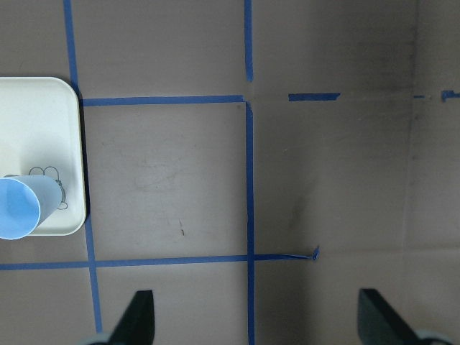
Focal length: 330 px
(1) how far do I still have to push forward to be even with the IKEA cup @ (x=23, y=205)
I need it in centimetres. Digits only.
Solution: 29.5
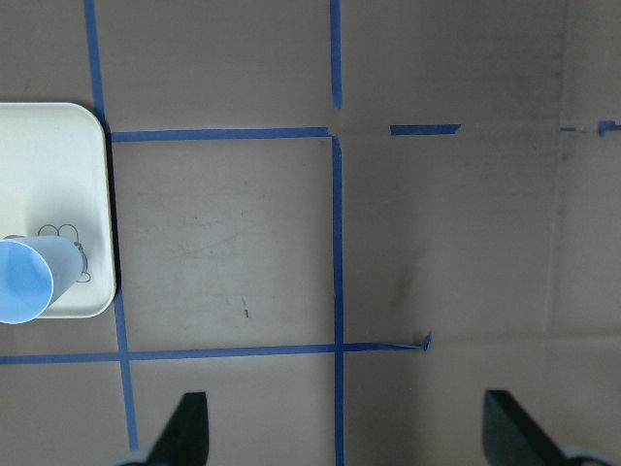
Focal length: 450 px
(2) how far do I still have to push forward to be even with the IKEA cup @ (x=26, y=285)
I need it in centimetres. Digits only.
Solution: 28.7
